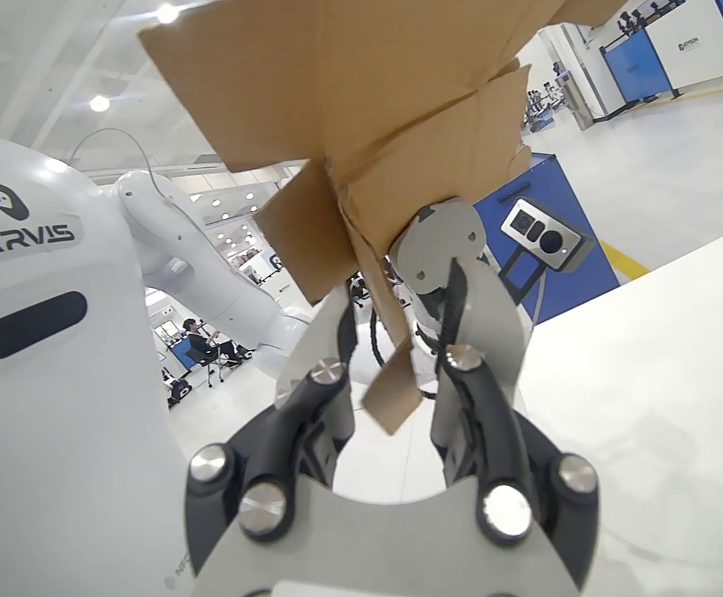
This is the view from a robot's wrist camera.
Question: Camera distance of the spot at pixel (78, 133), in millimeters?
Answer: 4093

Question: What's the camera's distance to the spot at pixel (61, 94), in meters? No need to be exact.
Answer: 3.65

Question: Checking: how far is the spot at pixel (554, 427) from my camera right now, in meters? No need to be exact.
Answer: 0.46

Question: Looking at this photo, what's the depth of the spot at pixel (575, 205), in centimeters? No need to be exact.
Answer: 135

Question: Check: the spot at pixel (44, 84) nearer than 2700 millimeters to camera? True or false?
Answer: false

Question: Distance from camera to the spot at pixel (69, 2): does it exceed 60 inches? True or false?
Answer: true

